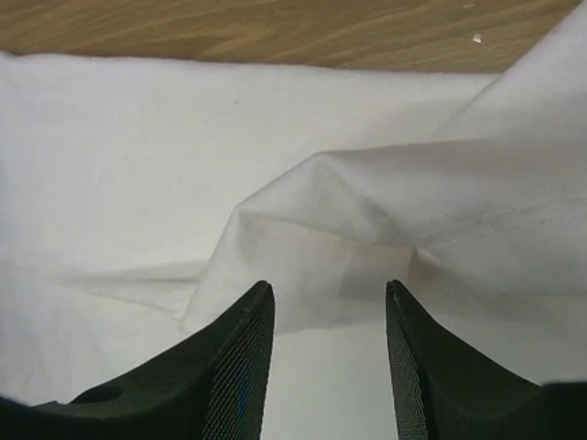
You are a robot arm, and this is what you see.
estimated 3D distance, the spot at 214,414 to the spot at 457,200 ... 8.9 centimeters
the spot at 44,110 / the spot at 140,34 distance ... 8.7 centimeters
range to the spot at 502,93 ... 14.4 centimeters
